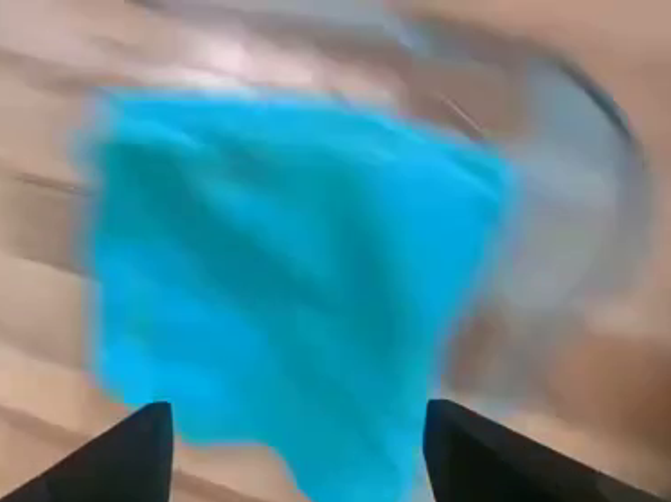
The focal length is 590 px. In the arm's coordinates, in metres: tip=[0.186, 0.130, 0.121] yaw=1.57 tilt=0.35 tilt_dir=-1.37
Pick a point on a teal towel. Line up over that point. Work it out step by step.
Teal towel: at (297, 216)
Where the gripper would land: (381, 274)
Offset right in the picture ≈ -0.029 m
Offset up in the picture ≈ 0.017 m
Picture right, in the arm's axes = (cos(yaw), sin(yaw)) = (cos(1.57), sin(1.57)) = (0.001, 1.000)
Picture up, in the arm's axes = (-sin(yaw), cos(yaw)) = (-1.000, 0.001)
Move = offset right × picture right + offset up × picture up = -0.029 × (0.001, 1.000) + 0.017 × (-1.000, 0.001) = (-0.017, -0.029) m
New position = tip + move = (0.186, 0.130) + (-0.017, -0.029) = (0.169, 0.101) m
Length of the move = √((-0.017)² + (-0.029)²) = 0.034 m
Lined up before the move (within 0.02 m)? 0.034 ≥ 0.02, so no
